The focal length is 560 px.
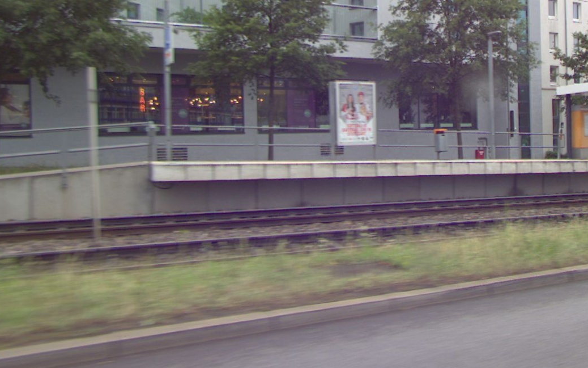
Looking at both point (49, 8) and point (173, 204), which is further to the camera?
point (49, 8)

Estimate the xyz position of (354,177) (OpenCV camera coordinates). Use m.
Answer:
(1.67, -0.15, 15.16)

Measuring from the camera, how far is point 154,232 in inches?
405

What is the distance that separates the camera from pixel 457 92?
34.3 m

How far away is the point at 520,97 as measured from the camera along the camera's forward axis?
42.1 meters

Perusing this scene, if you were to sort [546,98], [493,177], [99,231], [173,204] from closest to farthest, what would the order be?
[99,231], [173,204], [493,177], [546,98]

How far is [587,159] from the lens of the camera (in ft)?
56.5

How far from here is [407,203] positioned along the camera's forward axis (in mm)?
14113

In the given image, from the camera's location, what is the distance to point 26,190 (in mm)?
12582

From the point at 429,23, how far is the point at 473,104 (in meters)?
8.19

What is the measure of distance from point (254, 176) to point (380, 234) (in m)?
4.63

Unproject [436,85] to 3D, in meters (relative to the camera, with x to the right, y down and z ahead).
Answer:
(8.08, -5.35, 30.62)

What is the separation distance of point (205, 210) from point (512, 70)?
23964mm

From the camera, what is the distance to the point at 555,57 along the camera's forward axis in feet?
142

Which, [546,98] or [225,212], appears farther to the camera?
[546,98]

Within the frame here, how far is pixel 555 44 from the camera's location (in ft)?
142

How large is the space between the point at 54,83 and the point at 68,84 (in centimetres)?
66

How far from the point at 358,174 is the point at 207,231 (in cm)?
596

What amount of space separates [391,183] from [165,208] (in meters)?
6.04

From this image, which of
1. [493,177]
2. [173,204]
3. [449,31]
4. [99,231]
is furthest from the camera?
[449,31]

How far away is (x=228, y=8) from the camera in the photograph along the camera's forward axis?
28962mm

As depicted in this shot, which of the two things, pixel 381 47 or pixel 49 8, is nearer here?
pixel 49 8

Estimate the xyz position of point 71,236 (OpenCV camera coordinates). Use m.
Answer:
(-3.57, 0.79, 9.87)
